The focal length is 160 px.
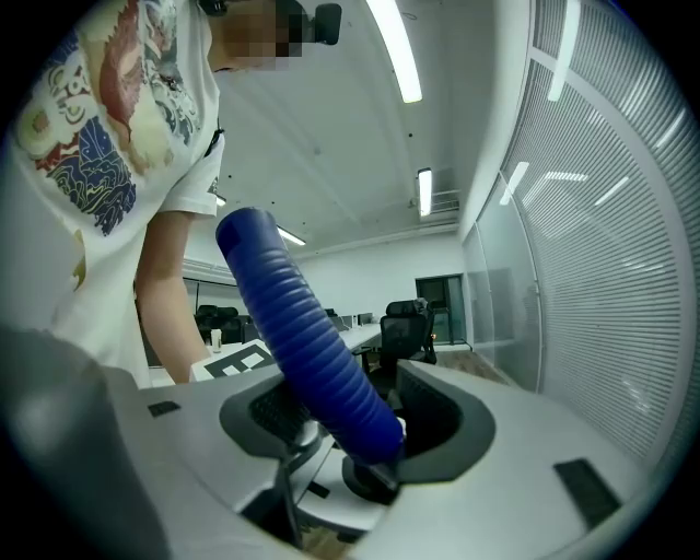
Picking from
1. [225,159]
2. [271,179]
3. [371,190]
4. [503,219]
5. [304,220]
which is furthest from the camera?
[304,220]

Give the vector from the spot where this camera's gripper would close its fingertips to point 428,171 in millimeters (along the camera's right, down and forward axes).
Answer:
(1030, -1559, 1826)

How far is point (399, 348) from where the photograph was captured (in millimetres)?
1597

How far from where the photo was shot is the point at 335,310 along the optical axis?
4.629m

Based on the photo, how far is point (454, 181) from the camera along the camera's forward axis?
2.878m

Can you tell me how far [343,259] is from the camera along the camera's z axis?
4719mm

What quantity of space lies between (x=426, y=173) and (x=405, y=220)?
2.119 m

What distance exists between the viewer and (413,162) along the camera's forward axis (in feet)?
8.612

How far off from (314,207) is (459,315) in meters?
4.474

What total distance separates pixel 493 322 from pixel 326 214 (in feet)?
13.631

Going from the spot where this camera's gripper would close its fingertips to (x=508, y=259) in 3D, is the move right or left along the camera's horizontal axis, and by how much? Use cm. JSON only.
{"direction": "right", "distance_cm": 183.3}

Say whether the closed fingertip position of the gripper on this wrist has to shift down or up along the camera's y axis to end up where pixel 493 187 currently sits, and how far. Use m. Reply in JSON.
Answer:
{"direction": "up", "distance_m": 1.172}

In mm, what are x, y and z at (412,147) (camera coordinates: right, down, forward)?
(1011, -2294, 2308)

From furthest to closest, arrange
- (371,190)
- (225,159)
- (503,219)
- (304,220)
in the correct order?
(304,220), (371,190), (225,159), (503,219)

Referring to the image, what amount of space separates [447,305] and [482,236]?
2183 mm

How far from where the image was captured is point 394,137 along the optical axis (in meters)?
2.120

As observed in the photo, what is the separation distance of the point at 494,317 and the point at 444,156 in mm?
2957

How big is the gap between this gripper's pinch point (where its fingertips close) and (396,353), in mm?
1710

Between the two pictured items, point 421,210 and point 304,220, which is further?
point 304,220

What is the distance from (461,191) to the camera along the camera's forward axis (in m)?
2.679

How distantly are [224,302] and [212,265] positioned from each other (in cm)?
103.1

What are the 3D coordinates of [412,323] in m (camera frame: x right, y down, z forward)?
(0.596, 0.443, 1.599)

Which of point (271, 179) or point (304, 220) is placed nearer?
point (271, 179)

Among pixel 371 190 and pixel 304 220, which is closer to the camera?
pixel 371 190

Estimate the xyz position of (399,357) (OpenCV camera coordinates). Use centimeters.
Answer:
(46.4, 79.1, 156.4)

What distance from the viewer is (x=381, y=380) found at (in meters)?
1.373

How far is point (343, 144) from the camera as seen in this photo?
222.3 centimetres
